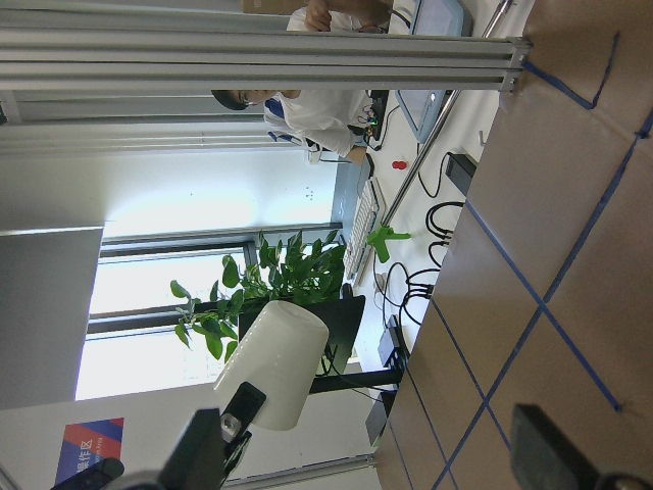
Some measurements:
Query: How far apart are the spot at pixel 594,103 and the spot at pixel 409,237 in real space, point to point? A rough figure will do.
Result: Roughly 701 mm.
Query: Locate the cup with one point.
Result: 277,363
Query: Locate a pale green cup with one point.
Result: Not in view.
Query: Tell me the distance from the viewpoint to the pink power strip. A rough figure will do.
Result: Pink power strip not visible.
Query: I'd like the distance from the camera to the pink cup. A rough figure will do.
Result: Not visible.
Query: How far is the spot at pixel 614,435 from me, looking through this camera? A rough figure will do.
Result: Roughly 531 mm.
